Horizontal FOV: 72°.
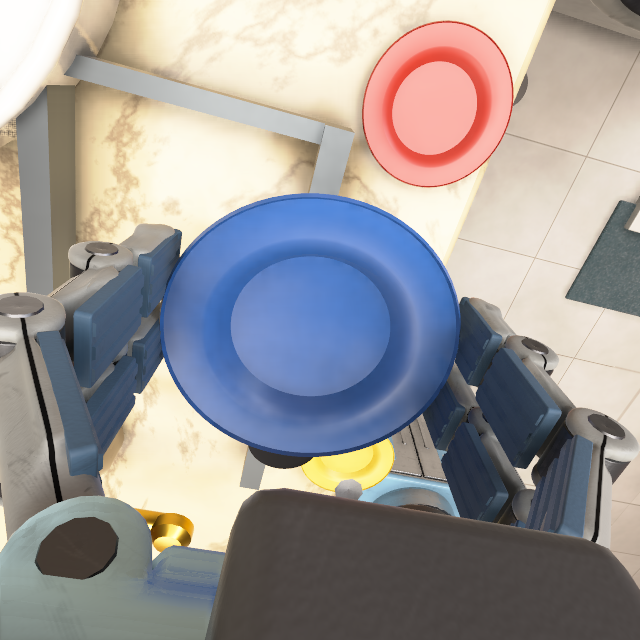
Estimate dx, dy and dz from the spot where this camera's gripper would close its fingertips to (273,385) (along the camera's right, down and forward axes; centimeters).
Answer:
(-1.5, 1.8, 1.6)

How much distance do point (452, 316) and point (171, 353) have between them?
0.309 ft

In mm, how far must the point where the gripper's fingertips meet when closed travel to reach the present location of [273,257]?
31

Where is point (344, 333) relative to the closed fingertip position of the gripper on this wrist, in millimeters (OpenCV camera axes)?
(12, -2, 6)

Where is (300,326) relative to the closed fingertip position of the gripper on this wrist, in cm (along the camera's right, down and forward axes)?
(-0.4, -0.4, 0.5)

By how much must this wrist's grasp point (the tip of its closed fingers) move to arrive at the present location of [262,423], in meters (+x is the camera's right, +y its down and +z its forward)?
(-0.018, 0.032, 0.014)

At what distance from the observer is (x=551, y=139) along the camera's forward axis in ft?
3.880

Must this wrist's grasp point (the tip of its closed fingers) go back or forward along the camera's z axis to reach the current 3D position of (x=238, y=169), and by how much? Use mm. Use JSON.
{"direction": "forward", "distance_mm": 223}

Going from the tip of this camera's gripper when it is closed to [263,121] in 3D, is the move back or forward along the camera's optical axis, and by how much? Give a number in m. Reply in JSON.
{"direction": "forward", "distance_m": 0.176}

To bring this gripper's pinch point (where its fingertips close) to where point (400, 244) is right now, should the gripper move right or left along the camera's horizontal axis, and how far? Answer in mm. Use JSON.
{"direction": "right", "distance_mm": 27}

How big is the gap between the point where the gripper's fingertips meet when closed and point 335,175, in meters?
0.217

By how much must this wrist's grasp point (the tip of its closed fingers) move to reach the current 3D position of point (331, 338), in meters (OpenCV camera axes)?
(0.007, 0.000, 0.007)

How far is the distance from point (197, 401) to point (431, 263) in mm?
94

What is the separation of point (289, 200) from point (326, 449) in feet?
0.313

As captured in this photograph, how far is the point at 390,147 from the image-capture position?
353 millimetres

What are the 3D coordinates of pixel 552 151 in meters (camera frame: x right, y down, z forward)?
(0.633, -0.459, 1.197)

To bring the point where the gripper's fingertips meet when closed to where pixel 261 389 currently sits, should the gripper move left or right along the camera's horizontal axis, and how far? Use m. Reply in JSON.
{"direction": "left", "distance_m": 0.019}

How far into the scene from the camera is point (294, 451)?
6.68 inches

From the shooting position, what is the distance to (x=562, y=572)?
32 millimetres

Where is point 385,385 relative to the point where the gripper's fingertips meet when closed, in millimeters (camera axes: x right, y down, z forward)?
(27, 17, 10)
